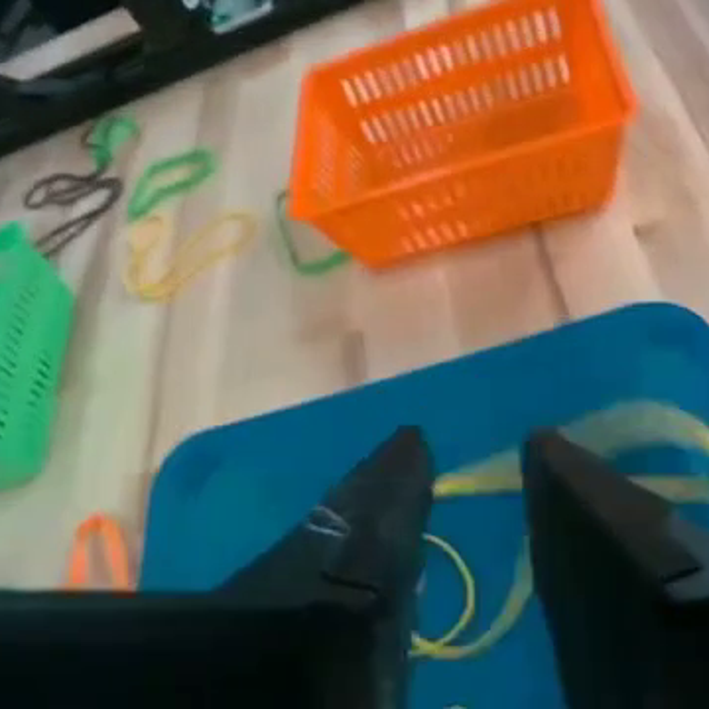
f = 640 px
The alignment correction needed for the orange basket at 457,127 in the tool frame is 8 mm to the right and 46 mm up.
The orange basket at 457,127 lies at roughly 358 mm from the camera.
